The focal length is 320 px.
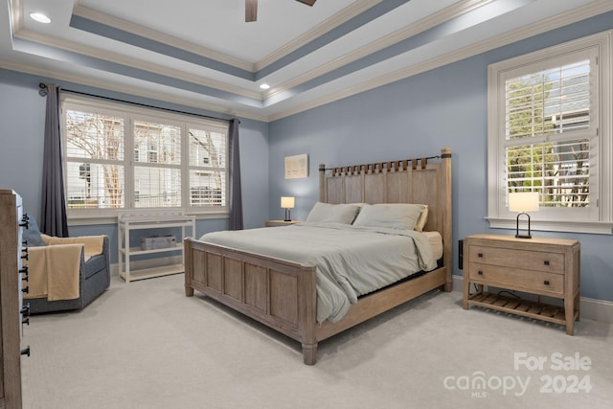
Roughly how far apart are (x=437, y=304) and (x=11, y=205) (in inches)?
128

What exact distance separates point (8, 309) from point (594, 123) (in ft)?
12.8

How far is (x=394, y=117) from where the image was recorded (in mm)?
4176

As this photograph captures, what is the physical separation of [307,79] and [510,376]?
4.18 metres

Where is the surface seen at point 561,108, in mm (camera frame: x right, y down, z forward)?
(2326, -873, 2898)

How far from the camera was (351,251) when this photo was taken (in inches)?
97.0

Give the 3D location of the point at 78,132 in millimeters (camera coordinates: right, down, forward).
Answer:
(-2988, -939, 4160)

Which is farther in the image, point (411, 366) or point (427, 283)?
point (427, 283)

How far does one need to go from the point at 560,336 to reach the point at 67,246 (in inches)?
164

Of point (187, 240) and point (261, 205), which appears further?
point (261, 205)

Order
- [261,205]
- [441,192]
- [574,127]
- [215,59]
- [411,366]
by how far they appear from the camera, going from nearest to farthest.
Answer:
1. [411,366]
2. [574,127]
3. [441,192]
4. [215,59]
5. [261,205]

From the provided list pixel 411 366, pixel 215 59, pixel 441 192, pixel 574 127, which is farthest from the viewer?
pixel 215 59

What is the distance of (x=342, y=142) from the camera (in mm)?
4871

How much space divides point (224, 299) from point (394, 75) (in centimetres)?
338

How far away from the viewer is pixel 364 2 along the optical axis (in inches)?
128

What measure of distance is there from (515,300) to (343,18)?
339cm

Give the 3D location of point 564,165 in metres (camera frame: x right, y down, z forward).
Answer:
(2.35, -0.36, 2.89)

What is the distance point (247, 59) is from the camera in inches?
181

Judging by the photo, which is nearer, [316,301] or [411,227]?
[316,301]

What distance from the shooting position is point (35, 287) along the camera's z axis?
279 cm

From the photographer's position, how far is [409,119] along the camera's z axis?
4.02 meters

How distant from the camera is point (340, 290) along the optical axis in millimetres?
2205

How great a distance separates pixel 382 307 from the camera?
104 inches
